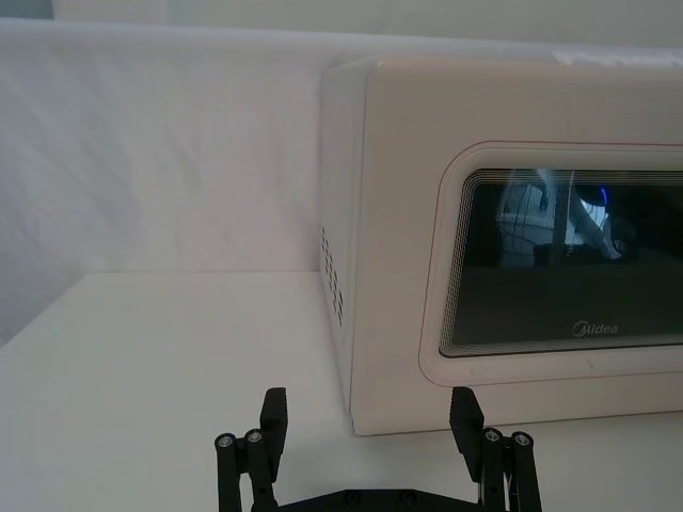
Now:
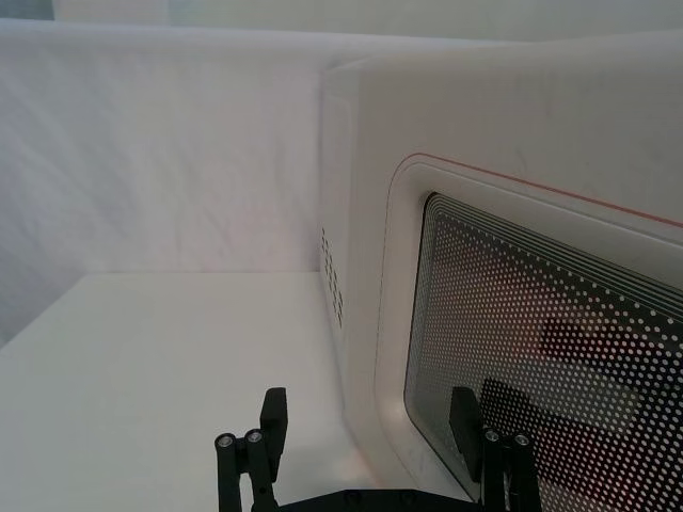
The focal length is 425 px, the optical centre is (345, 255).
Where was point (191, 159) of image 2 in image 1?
[191, 158]
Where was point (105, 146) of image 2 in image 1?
[104, 145]
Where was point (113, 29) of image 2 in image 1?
[113, 28]
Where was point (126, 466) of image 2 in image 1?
[128, 464]
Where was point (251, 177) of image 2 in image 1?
[251, 176]
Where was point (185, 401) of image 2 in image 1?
[186, 399]
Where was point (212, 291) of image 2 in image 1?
[212, 290]
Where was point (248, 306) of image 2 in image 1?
[248, 305]
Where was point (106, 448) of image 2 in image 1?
[107, 446]
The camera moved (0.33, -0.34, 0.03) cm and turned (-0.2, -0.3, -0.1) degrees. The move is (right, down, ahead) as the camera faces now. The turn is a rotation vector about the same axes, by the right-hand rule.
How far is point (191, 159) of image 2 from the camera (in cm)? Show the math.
Match in image 1: (191, 158)
Lens distortion: small
Without the rotation = (191, 158) rotated by (0.2, 0.3, 0.1) degrees = (194, 156)
Disparity in x = 194 − 191 = 3 px, too small to triangulate
Estimated depth ≈ 51.0 cm
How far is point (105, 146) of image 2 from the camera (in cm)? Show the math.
Match in image 1: (104, 145)
Lens distortion: small
Without the rotation = (104, 145) rotated by (0.2, 0.3, 0.1) degrees = (107, 143)
Disparity in y = 143 − 146 = -3 px, too small to triangulate
Estimated depth ≈ 49.2 cm
